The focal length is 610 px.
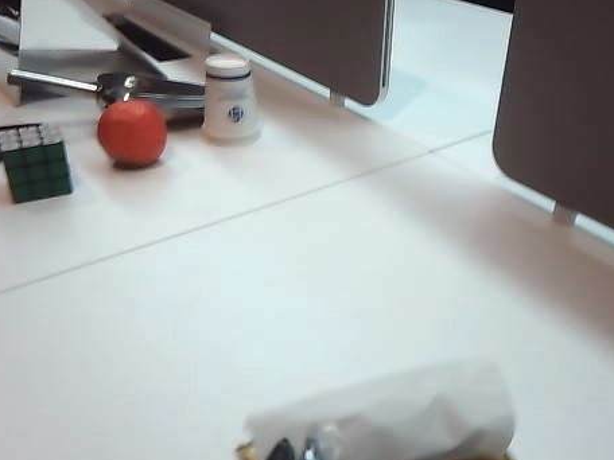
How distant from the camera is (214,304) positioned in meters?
0.511

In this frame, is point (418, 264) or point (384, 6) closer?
point (418, 264)

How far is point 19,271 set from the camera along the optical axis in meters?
0.553

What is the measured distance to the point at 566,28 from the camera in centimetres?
53.5

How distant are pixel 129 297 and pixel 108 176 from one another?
226 mm

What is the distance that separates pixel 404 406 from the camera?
0.947 ft

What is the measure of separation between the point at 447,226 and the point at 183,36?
2.442 feet

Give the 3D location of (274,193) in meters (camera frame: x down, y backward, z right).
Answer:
(-0.040, -0.671, -0.036)

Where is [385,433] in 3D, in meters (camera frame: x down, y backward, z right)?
(0.094, -0.285, 0.036)

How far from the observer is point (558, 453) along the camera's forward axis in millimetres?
385

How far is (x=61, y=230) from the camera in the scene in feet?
1.993

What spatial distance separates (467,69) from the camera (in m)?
1.051

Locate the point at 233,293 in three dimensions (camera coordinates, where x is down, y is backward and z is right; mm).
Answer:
(54, -523, -61)

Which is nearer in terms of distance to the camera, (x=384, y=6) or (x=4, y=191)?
(x=4, y=191)

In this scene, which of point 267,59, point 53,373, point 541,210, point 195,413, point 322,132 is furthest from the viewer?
point 267,59

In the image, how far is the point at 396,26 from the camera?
130.3 cm

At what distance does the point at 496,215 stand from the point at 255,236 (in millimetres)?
252

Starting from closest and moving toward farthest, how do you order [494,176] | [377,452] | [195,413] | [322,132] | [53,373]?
1. [377,452]
2. [195,413]
3. [53,373]
4. [494,176]
5. [322,132]

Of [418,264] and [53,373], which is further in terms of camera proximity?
[418,264]

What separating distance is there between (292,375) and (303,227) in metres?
0.196

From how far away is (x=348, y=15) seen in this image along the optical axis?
78.7 cm

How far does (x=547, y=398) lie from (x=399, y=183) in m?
0.324

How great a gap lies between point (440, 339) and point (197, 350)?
18.5 cm
